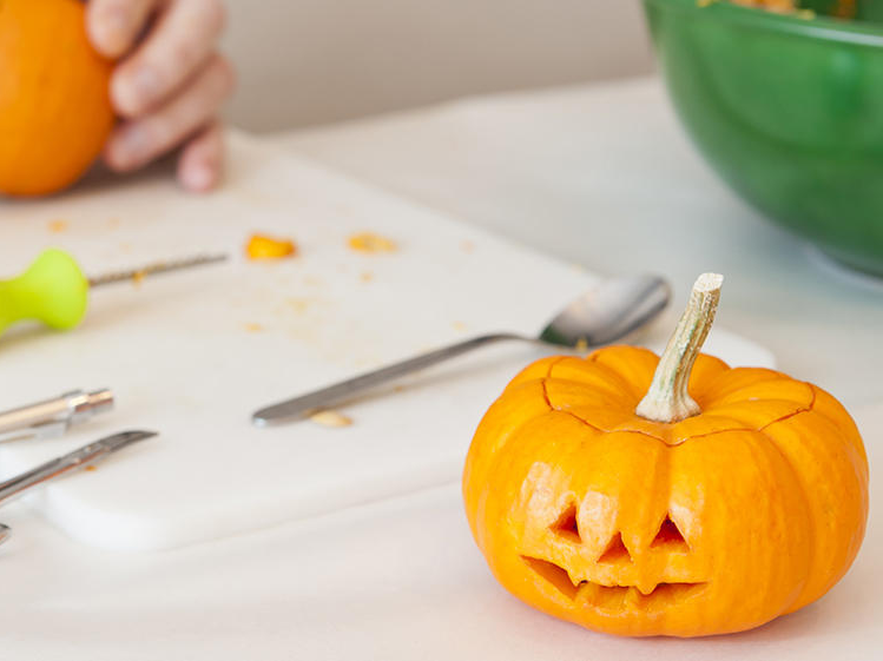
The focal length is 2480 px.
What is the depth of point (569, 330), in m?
0.831
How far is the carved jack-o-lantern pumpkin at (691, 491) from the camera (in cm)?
65.2
